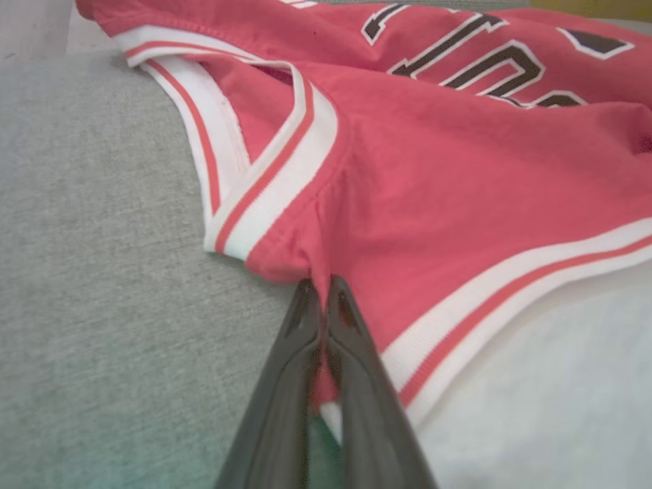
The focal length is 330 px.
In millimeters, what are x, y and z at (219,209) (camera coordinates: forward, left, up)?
(111, 36, 12)

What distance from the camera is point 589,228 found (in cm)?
12.6

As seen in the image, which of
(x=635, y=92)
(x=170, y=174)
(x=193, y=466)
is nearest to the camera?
(x=193, y=466)

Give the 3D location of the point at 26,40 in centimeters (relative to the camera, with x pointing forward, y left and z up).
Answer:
(91.7, 86.0, 59.0)

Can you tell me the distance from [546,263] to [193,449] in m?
0.121

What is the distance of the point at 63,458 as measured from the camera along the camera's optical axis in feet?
0.243

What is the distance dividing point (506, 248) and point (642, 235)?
5.2cm

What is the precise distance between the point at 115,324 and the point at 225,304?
32 mm

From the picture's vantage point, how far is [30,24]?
0.975 m

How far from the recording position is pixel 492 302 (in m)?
0.101

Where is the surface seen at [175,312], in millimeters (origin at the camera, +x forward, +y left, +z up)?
(97, 45, -20)

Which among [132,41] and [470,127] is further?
[132,41]

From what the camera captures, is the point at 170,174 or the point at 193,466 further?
the point at 170,174

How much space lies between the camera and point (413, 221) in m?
0.122

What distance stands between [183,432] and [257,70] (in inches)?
5.96

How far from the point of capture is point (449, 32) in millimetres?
169

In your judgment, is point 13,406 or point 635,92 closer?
point 13,406

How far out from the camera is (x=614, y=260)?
0.369 ft

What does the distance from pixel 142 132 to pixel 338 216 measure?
9.8 cm

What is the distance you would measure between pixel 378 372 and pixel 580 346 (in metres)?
0.074

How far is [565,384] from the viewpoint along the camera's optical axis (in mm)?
93

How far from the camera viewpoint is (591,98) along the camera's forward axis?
156 mm

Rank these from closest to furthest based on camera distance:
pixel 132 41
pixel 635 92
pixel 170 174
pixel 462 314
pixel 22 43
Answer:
pixel 462 314 < pixel 170 174 < pixel 635 92 < pixel 132 41 < pixel 22 43
